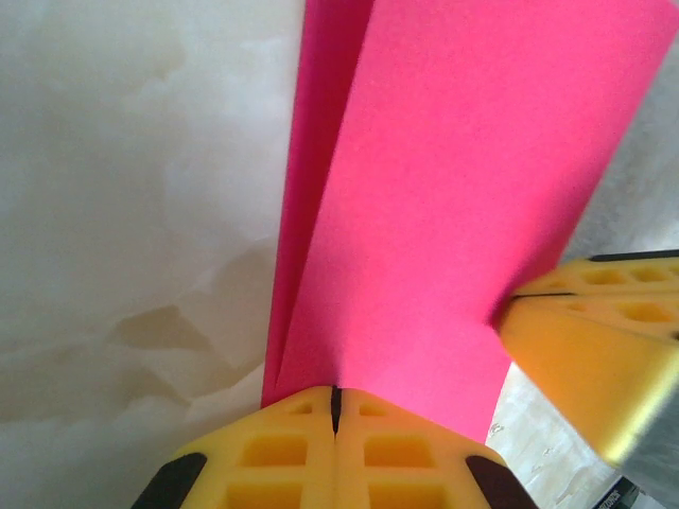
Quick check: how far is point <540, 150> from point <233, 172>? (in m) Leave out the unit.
0.080
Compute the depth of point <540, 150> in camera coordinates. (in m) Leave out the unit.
0.104
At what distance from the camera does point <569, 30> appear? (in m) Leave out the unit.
0.093
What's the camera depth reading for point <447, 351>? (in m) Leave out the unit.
0.114
